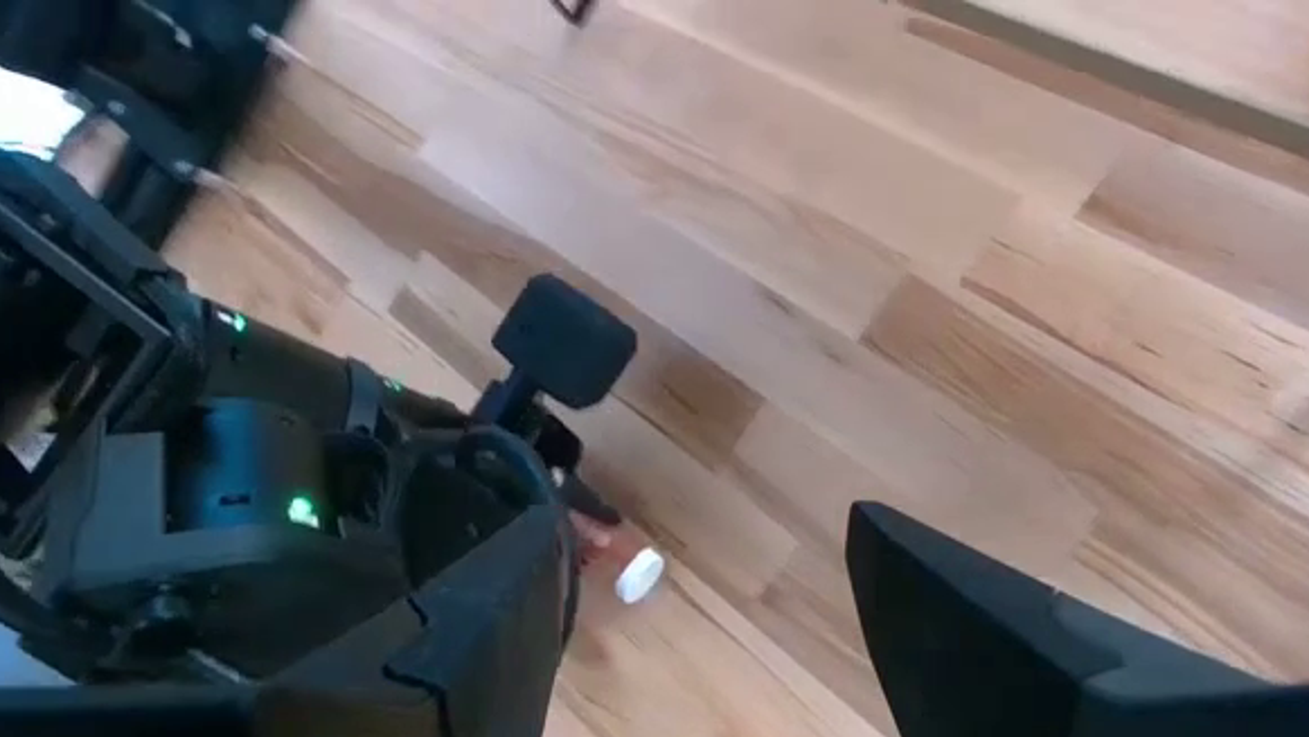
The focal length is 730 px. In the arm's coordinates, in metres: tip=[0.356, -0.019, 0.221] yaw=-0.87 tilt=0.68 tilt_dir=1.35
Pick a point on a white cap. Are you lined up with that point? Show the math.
White cap: at (643, 573)
Spot straight below the gripper: (911, 530)
Error right in the picture ≈ -0.121 m
Error up in the picture ≈ -0.021 m
Picture right, in the arm's axes = (cos(yaw), sin(yaw)) = (cos(-0.87), sin(-0.87)) = (0.645, -0.764)
Picture up, in the arm's axes = (-sin(yaw), cos(yaw)) = (0.764, 0.645)
Move = error right × picture right + error up × picture up = -0.121 × (0.645, -0.764) + (-0.021) × (0.764, 0.645) = (-0.094, 0.079) m
Target = tip + move = (0.356, -0.019) + (-0.094, 0.079) = (0.262, 0.060) m
Distance to move = √((-0.094)² + 0.079²) = 0.123 m
Lined up (within 0.02 m)? 0.123 ≥ 0.02, so no
